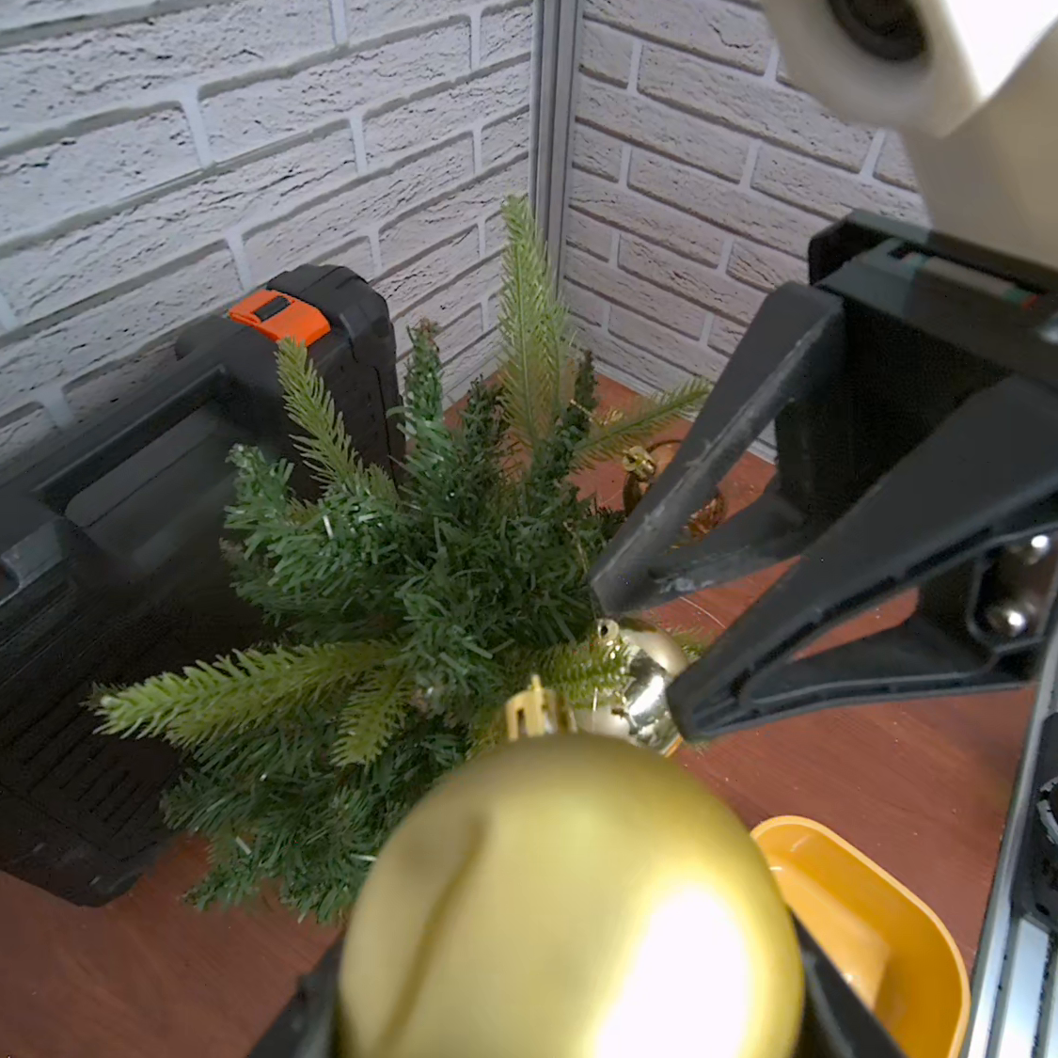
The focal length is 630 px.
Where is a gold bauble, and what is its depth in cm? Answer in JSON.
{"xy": [574, 967], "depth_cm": 6.4}
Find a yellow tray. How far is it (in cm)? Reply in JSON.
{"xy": [881, 936], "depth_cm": 47.9}
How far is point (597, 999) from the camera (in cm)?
6.2
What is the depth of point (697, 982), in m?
0.065
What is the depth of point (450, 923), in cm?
6.8
